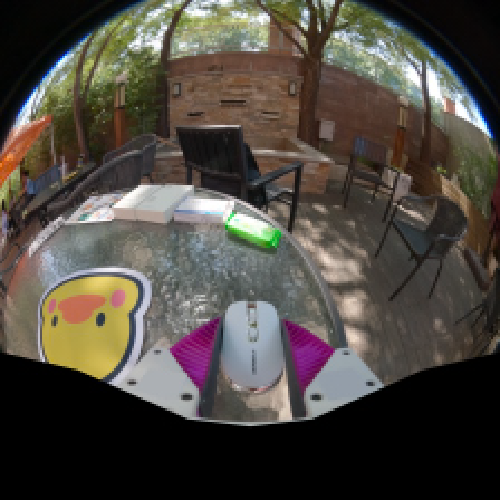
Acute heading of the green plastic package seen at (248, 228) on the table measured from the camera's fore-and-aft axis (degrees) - 64°
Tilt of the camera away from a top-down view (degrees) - 49°
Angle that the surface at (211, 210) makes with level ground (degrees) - 2°
